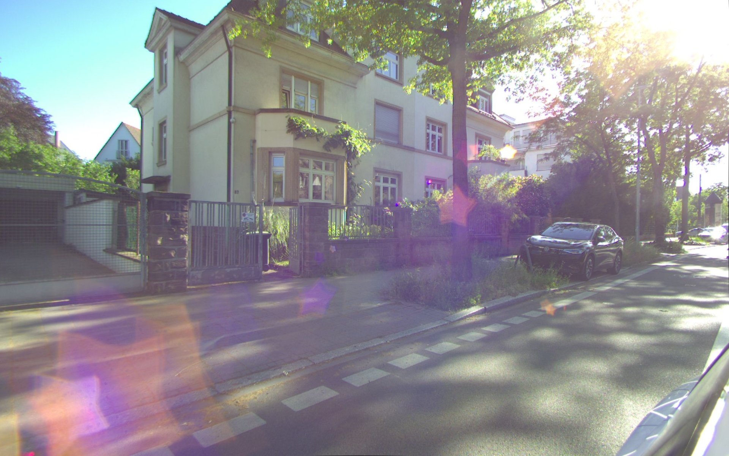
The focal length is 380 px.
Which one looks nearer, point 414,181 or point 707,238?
point 414,181

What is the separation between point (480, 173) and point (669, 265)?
10.6 metres

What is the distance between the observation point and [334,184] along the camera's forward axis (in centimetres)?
1486

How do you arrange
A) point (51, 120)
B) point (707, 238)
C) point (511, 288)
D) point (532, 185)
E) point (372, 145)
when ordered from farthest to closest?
point (51, 120) > point (707, 238) > point (532, 185) > point (372, 145) > point (511, 288)

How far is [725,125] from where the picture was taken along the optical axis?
1153 inches

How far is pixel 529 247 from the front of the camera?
9671 millimetres

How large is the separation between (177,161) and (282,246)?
7020 mm

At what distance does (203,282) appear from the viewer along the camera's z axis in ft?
25.1

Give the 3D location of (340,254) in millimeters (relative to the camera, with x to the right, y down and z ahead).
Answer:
(-520, 769, 9900)

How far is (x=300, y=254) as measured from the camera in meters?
9.35

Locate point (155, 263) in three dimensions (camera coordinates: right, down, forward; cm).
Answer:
(-372, 71, 686)

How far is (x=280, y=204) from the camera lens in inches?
526

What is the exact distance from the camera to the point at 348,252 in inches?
396

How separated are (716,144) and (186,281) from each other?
39.7 metres

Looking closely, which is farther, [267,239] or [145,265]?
[267,239]

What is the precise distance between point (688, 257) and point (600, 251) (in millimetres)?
11646

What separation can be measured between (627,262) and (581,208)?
1292 centimetres

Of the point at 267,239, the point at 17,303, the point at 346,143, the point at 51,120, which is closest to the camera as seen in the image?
the point at 17,303

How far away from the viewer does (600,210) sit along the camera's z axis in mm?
25752

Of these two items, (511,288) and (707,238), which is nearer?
(511,288)

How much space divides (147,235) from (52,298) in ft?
5.44

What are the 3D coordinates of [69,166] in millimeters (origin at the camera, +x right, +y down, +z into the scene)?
(-18018, -3417, 23418)

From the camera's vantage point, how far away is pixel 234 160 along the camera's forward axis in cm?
1312
